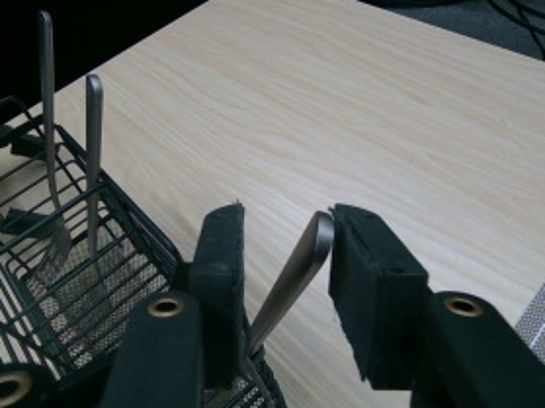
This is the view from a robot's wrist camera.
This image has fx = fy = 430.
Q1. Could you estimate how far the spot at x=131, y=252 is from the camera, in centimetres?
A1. 33.8cm

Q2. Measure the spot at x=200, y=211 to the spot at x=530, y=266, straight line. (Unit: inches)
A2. 9.7in

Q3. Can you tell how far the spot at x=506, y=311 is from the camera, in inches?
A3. 10.9in

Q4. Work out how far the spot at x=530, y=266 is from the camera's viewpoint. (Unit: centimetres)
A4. 29.4cm

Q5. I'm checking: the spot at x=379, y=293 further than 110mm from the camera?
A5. no

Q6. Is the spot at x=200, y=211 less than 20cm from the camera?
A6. no

